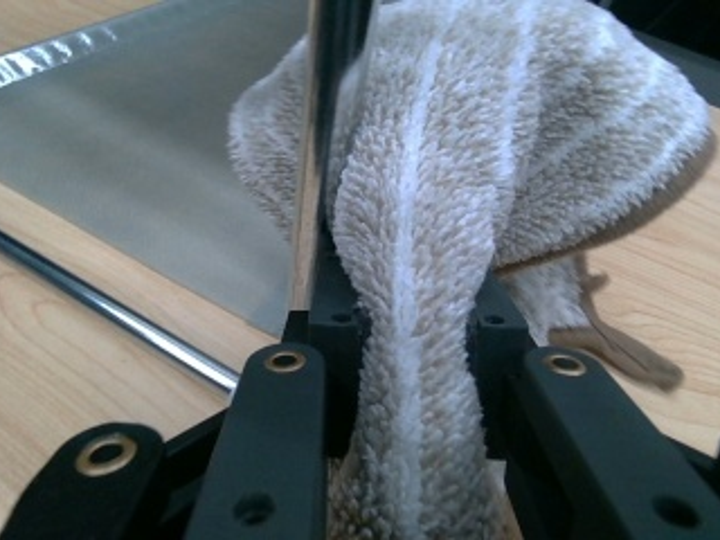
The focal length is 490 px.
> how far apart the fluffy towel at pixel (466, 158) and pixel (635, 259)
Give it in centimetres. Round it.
21
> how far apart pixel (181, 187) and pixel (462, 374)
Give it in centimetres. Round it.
20
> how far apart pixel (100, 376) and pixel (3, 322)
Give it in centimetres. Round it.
4
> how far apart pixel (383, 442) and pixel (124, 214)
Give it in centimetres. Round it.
19
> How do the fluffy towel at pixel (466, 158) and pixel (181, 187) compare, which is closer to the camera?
fluffy towel at pixel (466, 158)
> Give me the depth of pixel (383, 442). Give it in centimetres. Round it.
8
